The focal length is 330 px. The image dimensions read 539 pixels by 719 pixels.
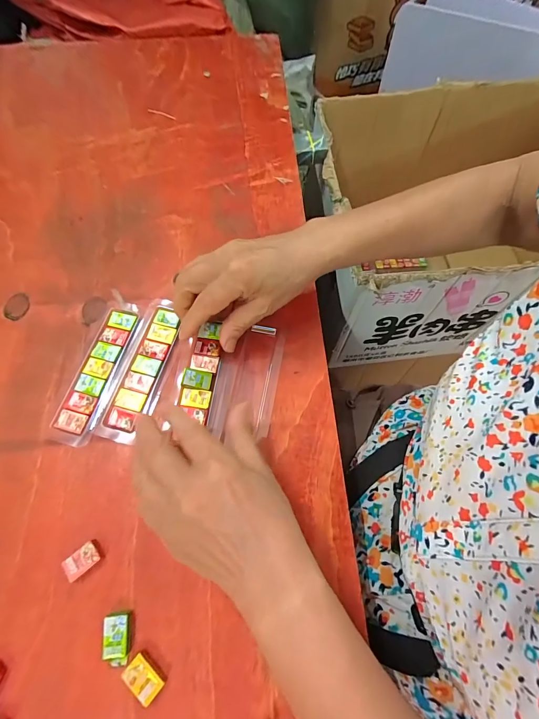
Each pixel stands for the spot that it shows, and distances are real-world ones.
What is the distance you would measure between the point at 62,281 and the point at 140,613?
1.027 ft

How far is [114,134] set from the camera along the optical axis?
434mm

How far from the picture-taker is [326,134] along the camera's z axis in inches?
19.74

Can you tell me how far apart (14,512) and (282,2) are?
130.9cm

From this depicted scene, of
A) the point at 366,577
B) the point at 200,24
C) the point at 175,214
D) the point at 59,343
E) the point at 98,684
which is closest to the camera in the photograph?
the point at 98,684

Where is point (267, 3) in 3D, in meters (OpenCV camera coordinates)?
(-0.005, -1.004, 0.931)

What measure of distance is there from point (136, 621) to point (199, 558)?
0.102m

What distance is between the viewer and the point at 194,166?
411 mm

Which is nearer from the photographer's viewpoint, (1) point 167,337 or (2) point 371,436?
(1) point 167,337

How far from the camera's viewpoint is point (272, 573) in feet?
0.612

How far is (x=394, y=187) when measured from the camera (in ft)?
2.213

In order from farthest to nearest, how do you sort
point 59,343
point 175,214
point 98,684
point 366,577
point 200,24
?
1. point 200,24
2. point 175,214
3. point 59,343
4. point 366,577
5. point 98,684

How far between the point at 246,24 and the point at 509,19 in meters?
0.548

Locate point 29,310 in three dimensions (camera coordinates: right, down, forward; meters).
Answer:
(-0.243, -0.050, 0.334)

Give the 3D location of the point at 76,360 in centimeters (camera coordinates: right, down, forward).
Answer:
(-18.4, 0.1, 31.4)

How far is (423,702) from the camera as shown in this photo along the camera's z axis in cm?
25.8

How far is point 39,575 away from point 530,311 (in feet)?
1.294

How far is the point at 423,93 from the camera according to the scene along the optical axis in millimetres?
554

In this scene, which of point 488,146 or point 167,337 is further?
point 488,146

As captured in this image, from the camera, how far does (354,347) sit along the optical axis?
605mm

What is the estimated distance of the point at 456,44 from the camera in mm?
729

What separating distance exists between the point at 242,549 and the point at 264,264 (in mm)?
198

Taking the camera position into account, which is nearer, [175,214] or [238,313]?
[238,313]
